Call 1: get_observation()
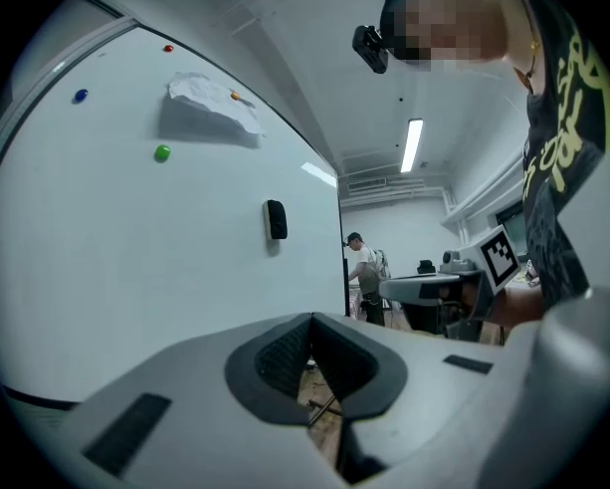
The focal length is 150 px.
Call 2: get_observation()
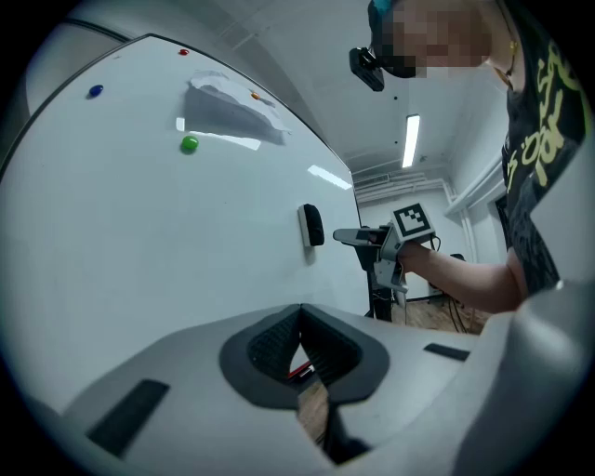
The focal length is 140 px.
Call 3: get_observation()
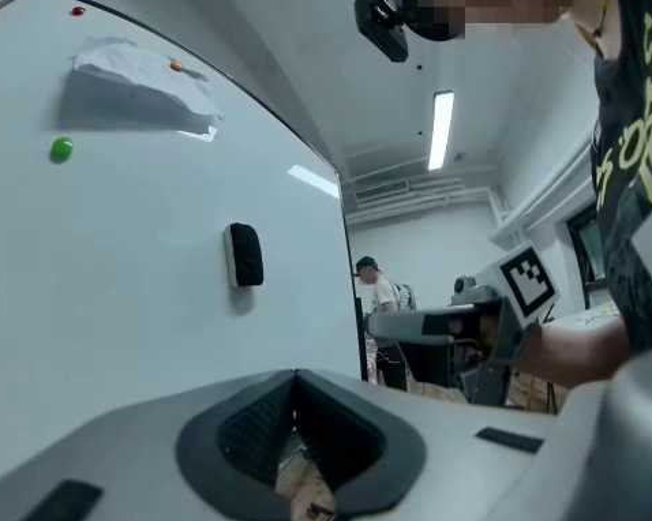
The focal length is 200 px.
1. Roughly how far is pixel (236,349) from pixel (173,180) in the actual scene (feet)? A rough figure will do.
Estimated: 1 ft.
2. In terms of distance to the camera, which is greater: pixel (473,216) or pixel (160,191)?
Pixel (473,216) is deeper.
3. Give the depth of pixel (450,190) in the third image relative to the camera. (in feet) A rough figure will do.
11 ft from the camera.
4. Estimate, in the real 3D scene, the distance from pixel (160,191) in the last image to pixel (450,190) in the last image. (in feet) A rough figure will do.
I get 13 ft.
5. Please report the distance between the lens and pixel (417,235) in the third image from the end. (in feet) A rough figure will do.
About 10 ft from the camera.
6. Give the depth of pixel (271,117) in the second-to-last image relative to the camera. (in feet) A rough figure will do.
1 ft or so.
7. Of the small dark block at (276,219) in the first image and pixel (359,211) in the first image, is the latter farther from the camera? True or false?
true
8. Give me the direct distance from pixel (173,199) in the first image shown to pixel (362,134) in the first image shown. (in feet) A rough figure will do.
The distance is about 11 ft.
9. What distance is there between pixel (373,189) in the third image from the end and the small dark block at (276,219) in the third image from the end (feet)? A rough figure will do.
Roughly 12 ft in a straight line.
